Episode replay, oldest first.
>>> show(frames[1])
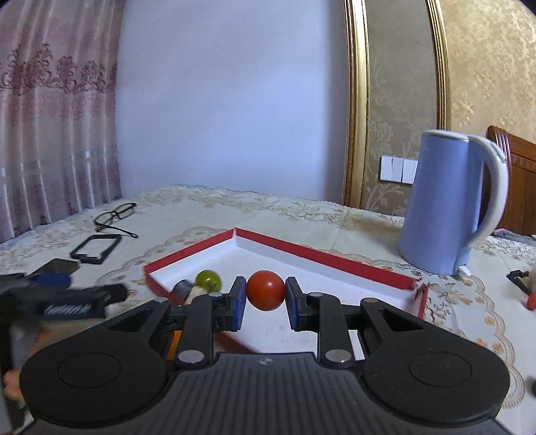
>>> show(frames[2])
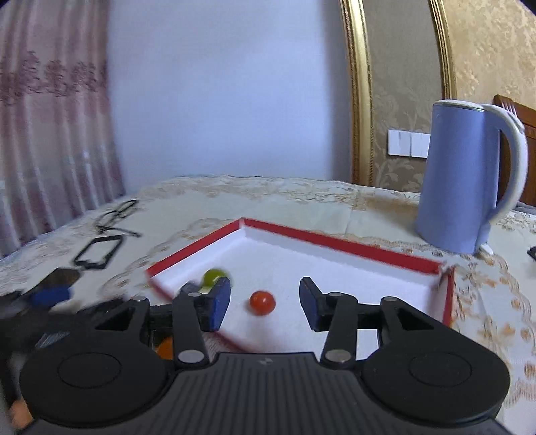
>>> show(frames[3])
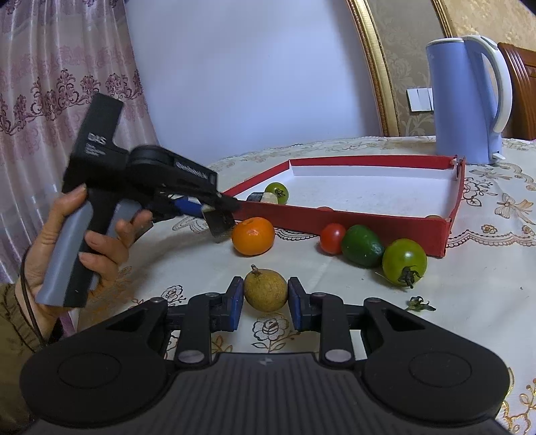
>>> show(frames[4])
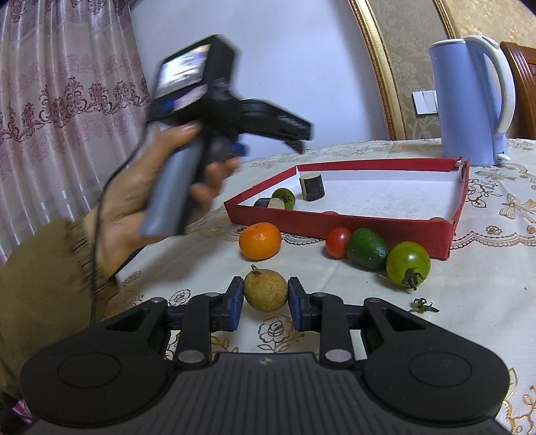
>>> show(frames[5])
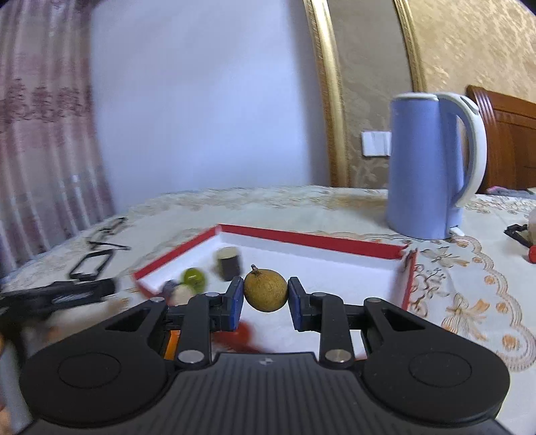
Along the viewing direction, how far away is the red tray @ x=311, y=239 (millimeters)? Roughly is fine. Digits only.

342

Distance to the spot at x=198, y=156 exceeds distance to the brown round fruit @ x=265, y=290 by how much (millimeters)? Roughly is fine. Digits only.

956

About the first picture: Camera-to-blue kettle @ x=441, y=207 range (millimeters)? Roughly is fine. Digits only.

318

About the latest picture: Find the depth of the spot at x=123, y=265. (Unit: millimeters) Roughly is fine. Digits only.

407

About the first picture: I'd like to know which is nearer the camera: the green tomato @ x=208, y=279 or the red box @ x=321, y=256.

green tomato

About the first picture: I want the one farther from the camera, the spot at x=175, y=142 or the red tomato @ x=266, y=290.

spot at x=175, y=142

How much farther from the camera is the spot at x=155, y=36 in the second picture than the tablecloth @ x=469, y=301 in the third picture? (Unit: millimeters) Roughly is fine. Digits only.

768

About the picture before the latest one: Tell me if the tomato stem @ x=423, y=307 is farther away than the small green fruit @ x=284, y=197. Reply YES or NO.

NO

